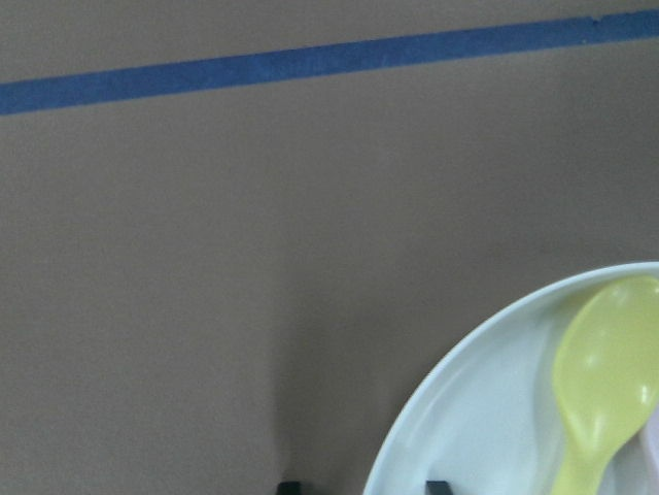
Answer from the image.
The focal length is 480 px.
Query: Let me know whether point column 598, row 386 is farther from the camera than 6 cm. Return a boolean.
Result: true
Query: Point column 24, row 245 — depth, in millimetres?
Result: 151 mm from the camera.
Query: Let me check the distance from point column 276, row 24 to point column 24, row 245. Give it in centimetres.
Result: About 10.8 cm apart.
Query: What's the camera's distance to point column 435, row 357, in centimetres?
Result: Depth: 16.1 cm.
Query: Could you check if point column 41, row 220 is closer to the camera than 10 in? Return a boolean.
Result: true
